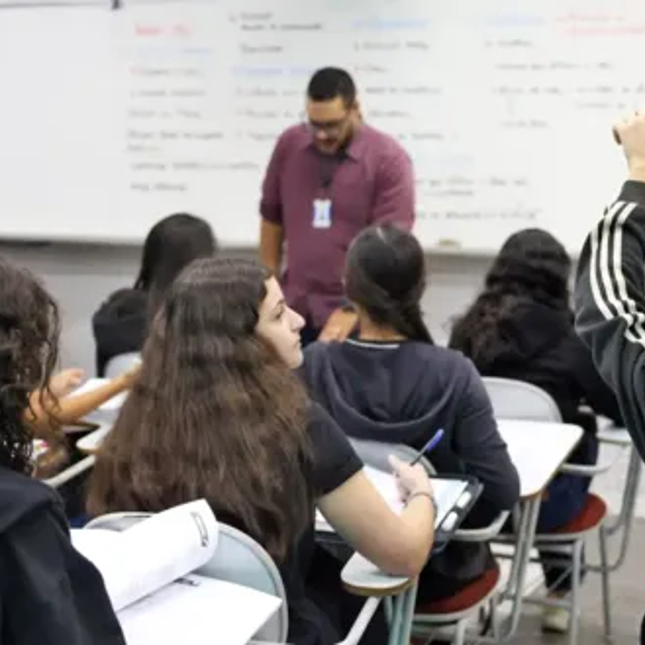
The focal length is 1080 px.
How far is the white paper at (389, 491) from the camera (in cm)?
203.7
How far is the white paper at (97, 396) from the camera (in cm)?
270.3
